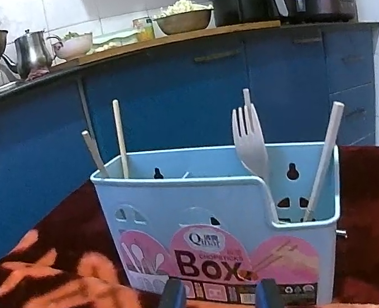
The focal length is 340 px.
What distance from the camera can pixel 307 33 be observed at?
106.1 centimetres

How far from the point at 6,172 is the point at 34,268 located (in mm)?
381

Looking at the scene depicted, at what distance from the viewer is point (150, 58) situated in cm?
79.2

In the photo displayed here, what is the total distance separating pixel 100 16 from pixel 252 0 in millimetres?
549

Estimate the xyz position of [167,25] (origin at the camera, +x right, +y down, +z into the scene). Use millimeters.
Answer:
(-74, -421, 1072)

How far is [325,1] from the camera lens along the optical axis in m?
1.205

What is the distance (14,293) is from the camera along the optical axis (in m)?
0.313

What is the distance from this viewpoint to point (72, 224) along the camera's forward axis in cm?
43.4

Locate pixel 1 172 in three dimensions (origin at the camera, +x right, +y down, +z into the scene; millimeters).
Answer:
(-400, 25, 650)

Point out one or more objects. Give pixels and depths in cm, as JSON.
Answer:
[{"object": "pale fork", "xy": [250, 144], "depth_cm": 26.3}]

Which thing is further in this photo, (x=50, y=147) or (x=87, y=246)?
(x=50, y=147)

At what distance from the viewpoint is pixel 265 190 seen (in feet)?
0.700

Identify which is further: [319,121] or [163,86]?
[319,121]

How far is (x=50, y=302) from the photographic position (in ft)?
0.955

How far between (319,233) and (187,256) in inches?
3.97

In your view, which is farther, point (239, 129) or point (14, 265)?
point (14, 265)

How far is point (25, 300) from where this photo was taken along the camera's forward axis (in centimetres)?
29.9

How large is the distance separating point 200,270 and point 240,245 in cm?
4.3
